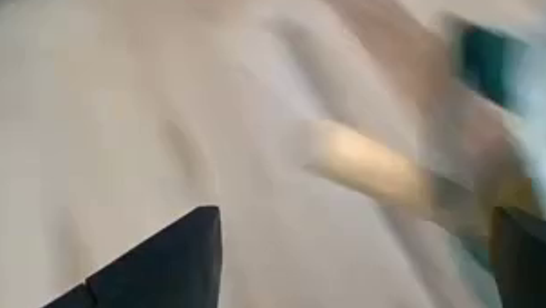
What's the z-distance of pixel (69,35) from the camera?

About 20.0 inches

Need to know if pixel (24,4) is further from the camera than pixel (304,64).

Yes

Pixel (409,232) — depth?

About 12.8 inches

